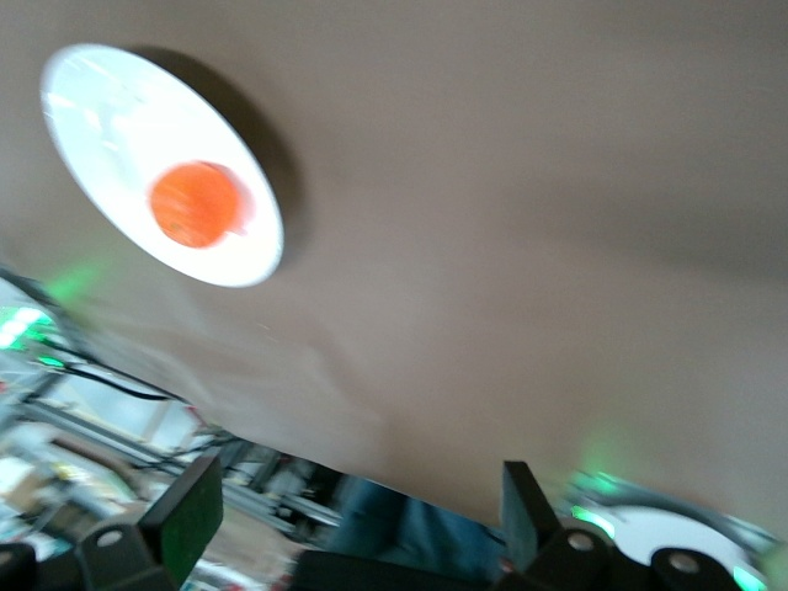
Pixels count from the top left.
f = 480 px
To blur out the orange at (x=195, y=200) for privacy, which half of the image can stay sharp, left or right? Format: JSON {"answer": "right"}
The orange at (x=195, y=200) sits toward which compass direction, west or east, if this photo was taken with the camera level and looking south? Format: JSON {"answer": "east"}
